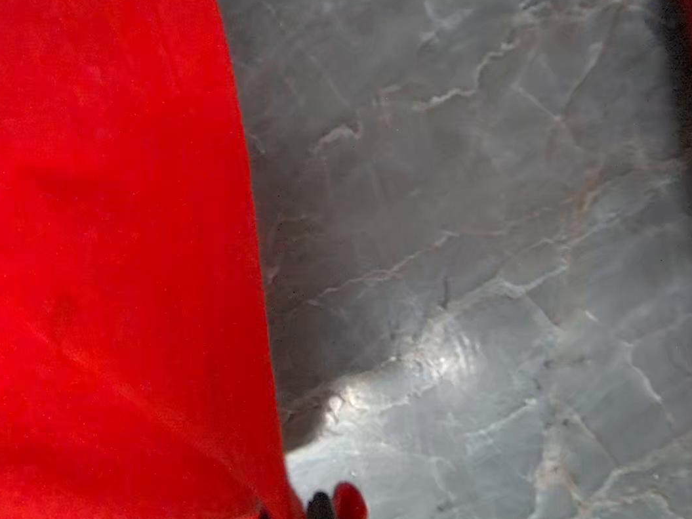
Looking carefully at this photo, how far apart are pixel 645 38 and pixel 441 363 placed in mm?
105

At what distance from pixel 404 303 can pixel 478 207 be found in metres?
0.035

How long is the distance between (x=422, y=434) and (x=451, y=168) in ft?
0.263

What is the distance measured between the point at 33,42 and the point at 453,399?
0.157 m

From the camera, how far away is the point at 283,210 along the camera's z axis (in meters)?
0.132

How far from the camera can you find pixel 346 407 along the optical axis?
144 millimetres

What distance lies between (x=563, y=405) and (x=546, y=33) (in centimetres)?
10.6

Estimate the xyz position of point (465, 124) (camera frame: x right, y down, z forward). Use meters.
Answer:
(0.034, -0.037, 0.133)

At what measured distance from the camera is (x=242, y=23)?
0.122m

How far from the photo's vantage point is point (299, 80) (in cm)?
12.6

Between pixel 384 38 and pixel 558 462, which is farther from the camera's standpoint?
pixel 558 462

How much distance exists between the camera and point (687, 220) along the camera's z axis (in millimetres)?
143

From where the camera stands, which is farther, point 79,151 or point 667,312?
point 667,312

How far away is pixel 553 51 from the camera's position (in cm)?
13.1

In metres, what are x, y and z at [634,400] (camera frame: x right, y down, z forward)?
(0.092, 0.042, 0.151)

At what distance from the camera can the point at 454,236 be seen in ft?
0.452

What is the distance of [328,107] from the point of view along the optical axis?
0.128 meters

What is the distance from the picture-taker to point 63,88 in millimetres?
115

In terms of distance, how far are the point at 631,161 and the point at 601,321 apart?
46 mm

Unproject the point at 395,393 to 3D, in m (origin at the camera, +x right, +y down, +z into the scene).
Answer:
(0.015, 0.041, 0.145)

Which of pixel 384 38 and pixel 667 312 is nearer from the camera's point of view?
pixel 384 38
